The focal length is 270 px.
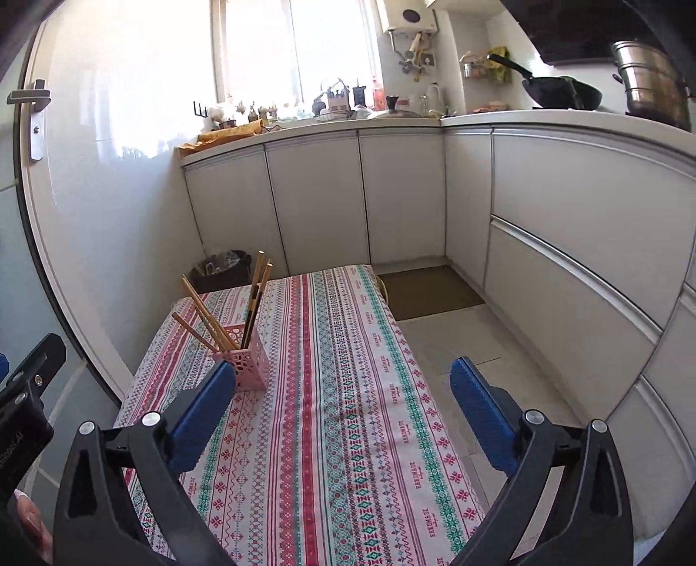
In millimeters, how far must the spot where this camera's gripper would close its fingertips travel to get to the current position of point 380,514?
248

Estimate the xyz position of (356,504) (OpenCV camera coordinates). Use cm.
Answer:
(1.5, 25.7, 24.1)

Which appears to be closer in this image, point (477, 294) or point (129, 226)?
point (129, 226)

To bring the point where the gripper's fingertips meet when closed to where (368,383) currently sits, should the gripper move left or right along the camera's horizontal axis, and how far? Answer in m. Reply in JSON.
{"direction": "right", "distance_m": 0.039}

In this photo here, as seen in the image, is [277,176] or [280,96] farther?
[280,96]

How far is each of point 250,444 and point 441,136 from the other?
1291mm

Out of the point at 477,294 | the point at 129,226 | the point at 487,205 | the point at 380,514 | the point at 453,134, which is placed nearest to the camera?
the point at 380,514

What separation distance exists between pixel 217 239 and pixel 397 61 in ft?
5.006

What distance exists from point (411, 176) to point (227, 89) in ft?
4.518

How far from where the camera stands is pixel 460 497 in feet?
0.728

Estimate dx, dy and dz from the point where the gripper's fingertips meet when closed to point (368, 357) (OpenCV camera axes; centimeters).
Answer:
(4.4, 8.9, 34.2)

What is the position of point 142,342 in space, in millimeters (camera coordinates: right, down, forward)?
(-609, 167, 633)

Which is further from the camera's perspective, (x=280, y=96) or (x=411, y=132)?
(x=280, y=96)

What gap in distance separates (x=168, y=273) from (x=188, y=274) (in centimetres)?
15.7

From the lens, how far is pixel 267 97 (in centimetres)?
137.7

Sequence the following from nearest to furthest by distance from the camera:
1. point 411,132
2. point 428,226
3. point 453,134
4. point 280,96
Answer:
point 453,134
point 411,132
point 428,226
point 280,96

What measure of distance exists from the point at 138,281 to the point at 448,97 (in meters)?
1.814

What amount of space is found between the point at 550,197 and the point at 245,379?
81.9 cm

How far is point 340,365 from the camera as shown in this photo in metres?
0.464

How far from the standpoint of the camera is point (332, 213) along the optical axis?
3.821 ft

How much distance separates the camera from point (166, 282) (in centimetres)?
82.1

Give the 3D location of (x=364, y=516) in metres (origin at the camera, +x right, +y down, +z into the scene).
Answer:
(0.024, 0.264, 0.225)

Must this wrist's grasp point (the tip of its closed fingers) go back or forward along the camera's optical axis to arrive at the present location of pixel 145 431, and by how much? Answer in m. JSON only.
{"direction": "back", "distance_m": 0.074}

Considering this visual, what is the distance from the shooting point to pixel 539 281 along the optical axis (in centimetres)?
64.0

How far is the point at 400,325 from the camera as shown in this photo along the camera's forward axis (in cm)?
102.2

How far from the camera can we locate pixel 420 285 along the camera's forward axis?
1250mm

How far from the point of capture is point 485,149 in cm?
75.3
